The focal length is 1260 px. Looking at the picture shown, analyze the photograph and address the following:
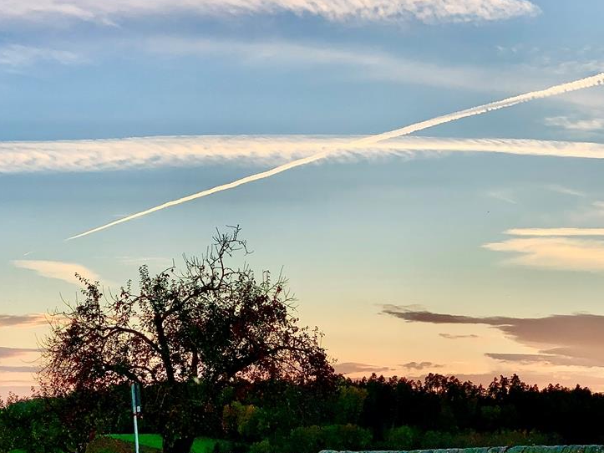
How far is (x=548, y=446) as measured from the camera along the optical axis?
76.3 m

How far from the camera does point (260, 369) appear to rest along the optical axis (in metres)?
38.6

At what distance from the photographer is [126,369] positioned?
126 ft

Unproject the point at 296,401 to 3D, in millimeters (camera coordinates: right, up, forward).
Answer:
(-127, -5422, 39144)

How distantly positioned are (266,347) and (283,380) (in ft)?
3.89

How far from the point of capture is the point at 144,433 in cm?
4319

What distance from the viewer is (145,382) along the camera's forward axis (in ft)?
126

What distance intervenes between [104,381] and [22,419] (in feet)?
83.8

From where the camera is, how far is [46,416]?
56.1 metres

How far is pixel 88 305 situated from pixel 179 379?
138 inches

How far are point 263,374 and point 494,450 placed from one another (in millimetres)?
40837

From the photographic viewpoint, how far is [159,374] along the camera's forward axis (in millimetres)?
38500

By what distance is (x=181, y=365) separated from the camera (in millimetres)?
38486

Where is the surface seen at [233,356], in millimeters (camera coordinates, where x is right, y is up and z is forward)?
(-2019, -3913, 38268)

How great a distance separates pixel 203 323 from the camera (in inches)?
1511

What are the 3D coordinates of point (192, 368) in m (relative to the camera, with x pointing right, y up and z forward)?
(-3.23, -4.25, 38.32)

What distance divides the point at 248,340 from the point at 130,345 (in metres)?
3.53

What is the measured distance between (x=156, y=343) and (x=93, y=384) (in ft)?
7.15
